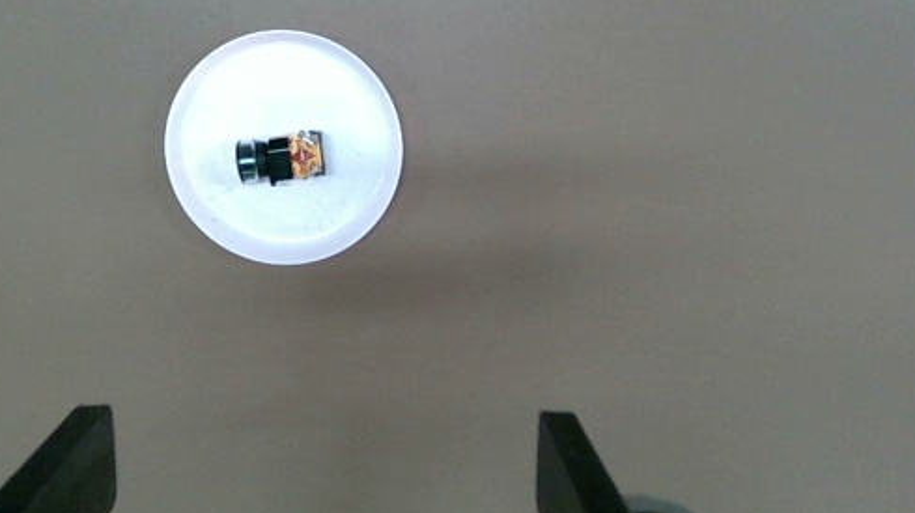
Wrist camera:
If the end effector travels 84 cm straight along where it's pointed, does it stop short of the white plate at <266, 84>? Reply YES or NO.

NO

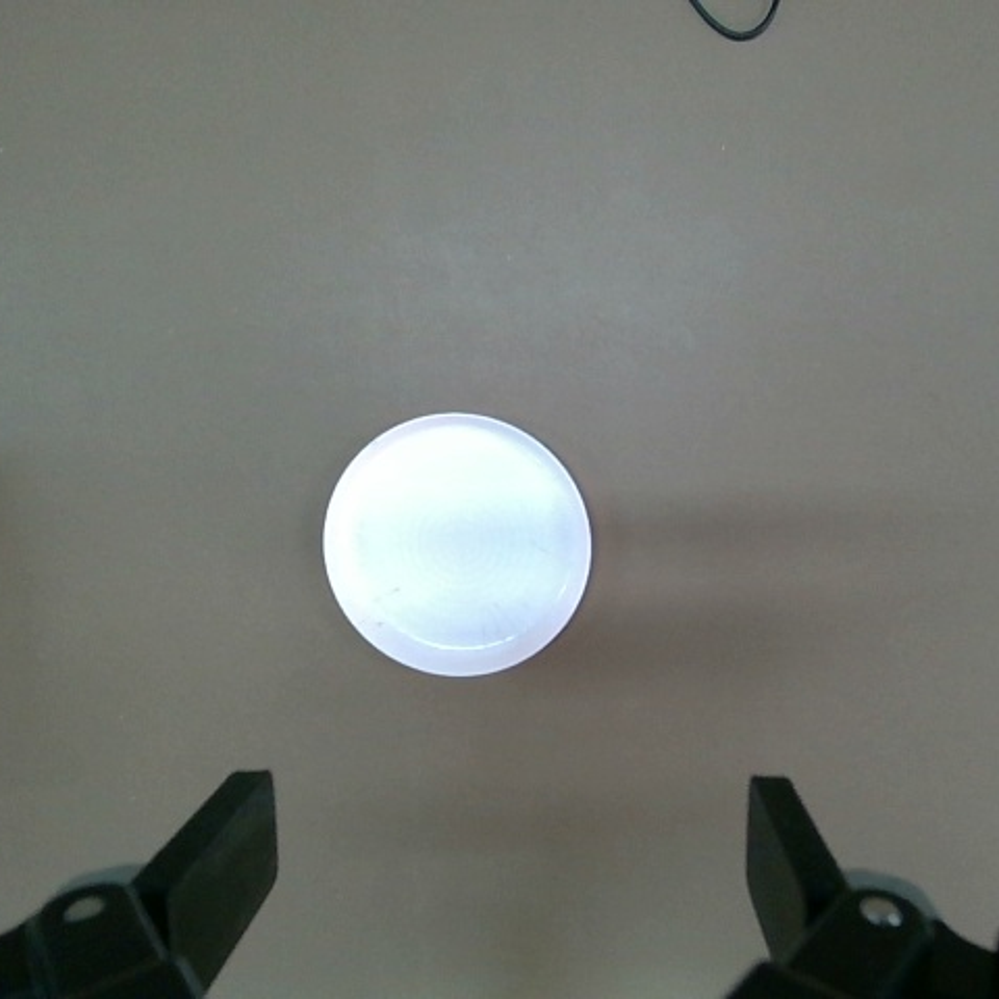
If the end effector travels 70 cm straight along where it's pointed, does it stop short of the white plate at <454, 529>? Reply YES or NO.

NO

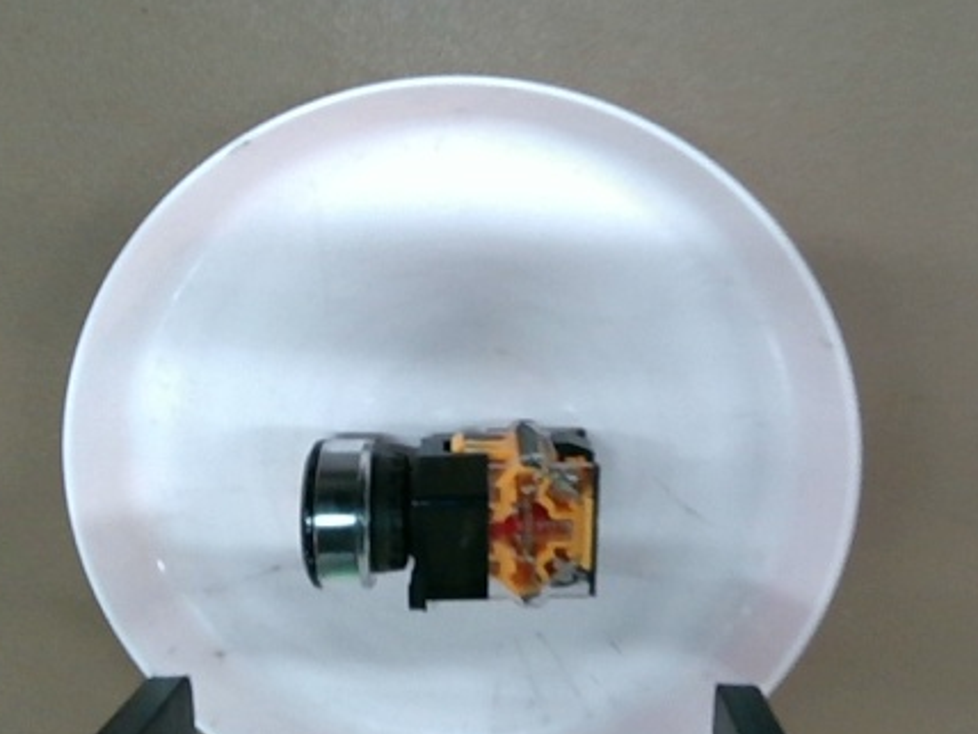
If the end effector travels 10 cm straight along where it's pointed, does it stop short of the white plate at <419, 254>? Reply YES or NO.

NO

